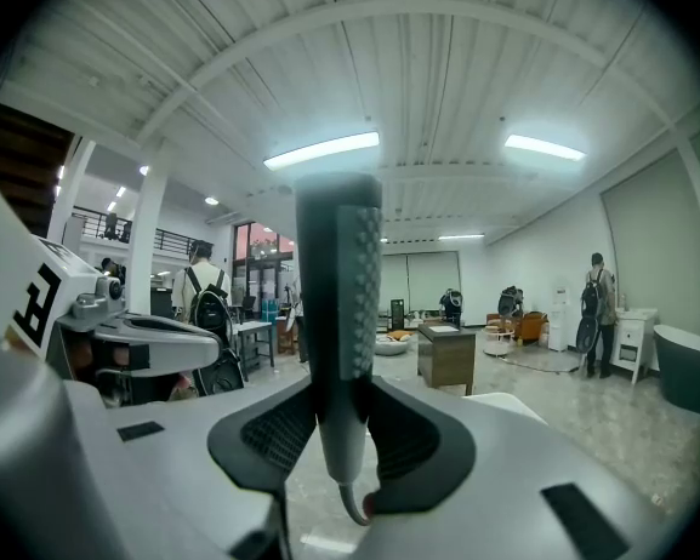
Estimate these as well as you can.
the spot at pixel (295, 173) depth (from camera) ... 2.36 m
the spot at pixel (393, 130) depth (from camera) ... 1.68 m
the spot at pixel (225, 177) depth (from camera) ... 2.17 m
the spot at pixel (195, 234) depth (from camera) ... 6.65 m
